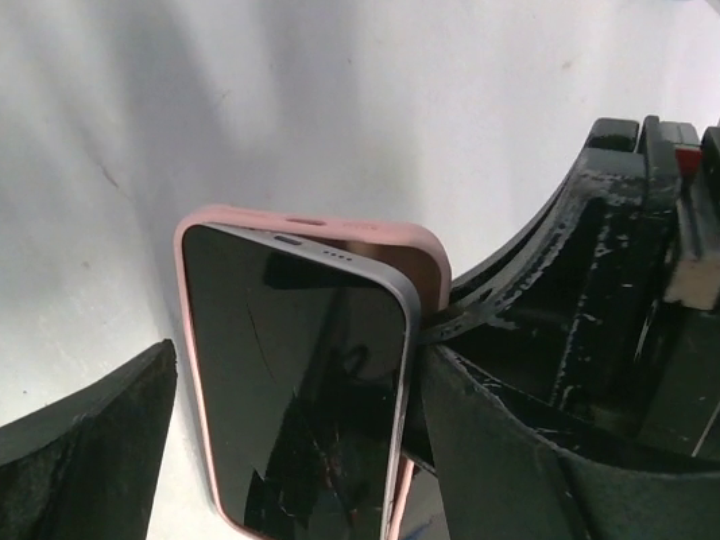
Check: the pink case at (x=362, y=237) lies to the left of the end effector? Answer: No.
how far is the hand from the phone at (x=302, y=327) at the finger tips
[millimetres] Answer: 8
Give the along-axis distance from the fingertip plane to the pink case at (x=362, y=237). [millimetres] Answer: 19
